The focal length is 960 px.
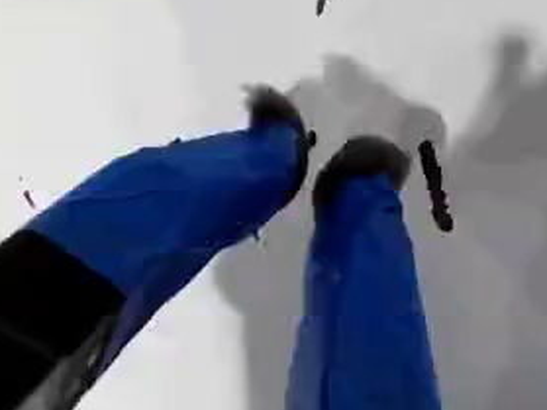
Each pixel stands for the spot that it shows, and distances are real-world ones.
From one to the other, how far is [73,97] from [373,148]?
0.195ft

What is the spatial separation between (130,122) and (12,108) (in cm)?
2.6

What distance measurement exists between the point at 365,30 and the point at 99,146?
5.6cm

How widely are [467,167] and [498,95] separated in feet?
0.044

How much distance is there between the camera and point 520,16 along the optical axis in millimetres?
154

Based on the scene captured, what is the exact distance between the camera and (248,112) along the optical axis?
174 millimetres

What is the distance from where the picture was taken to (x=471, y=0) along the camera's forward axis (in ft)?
0.514

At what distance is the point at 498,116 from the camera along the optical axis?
0.159 metres

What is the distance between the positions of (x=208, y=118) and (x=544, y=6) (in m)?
0.062

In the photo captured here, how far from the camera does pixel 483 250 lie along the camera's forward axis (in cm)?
16.5

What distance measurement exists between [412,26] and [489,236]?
3.8 cm

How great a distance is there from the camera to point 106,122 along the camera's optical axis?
184mm

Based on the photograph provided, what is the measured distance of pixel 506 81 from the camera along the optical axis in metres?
0.157

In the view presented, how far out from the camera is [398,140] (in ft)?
0.543

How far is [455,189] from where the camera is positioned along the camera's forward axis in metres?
0.164

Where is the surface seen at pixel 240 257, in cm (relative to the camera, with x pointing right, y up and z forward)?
(-0.6, -1.0, 18.0)

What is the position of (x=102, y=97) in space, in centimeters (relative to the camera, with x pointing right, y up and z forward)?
(-3.2, 2.0, 18.4)

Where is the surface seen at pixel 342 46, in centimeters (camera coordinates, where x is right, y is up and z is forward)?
(1.2, 2.7, 16.6)
